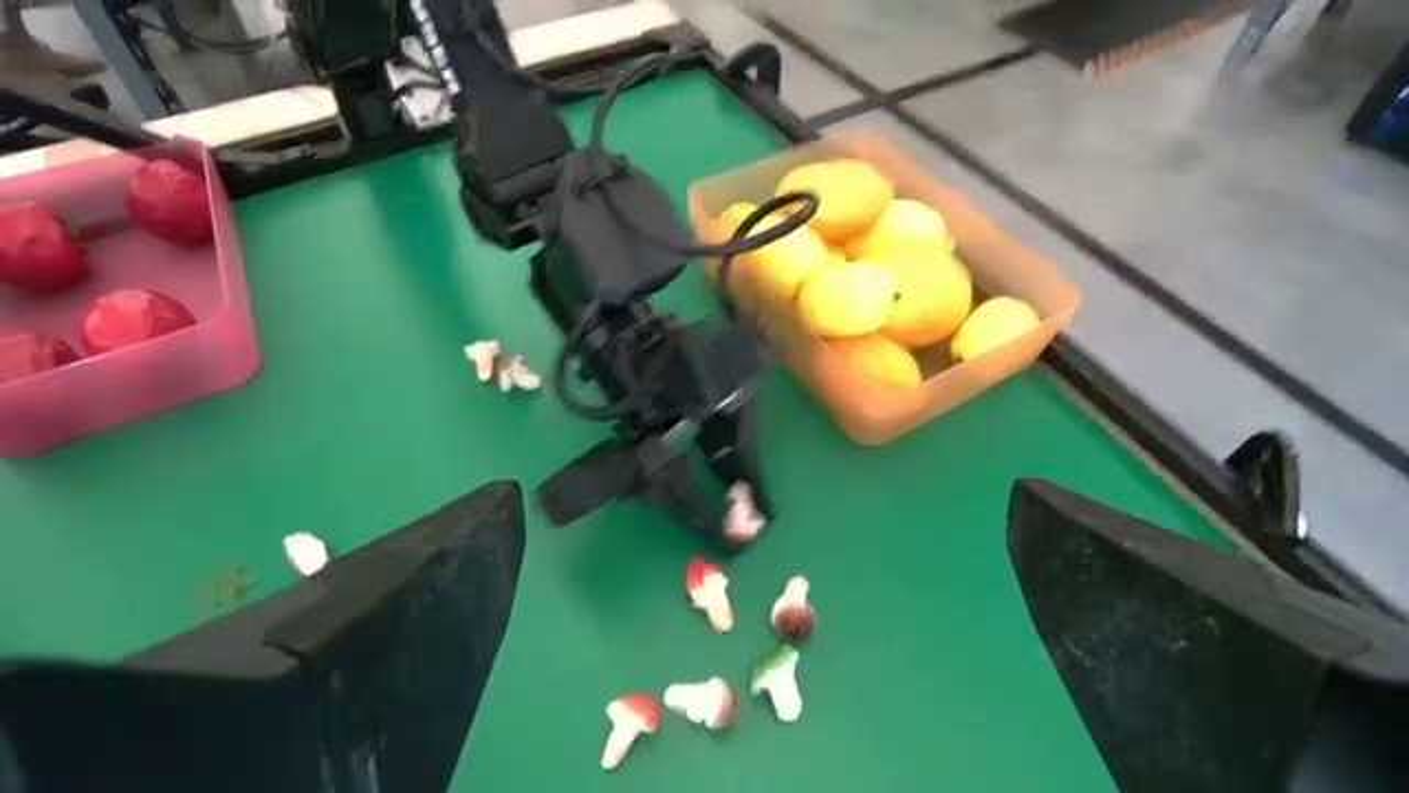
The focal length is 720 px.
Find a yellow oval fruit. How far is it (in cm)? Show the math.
Position in the image: (1005, 318)
Opposite edges: (952, 342), (1029, 306)
Size in pixels = √((1029 − 952)² + (342 − 306)²) = 85 px
True size ≈ 5.9 cm
Distance from the camera = focal length × true size / size in pixels = 720 × 5.9 / 85 = 50.0 cm
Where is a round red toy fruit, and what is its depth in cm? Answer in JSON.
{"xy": [135, 316], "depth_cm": 49.8}
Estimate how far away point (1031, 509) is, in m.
0.101
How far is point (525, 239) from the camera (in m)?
0.397
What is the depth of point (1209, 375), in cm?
168.6
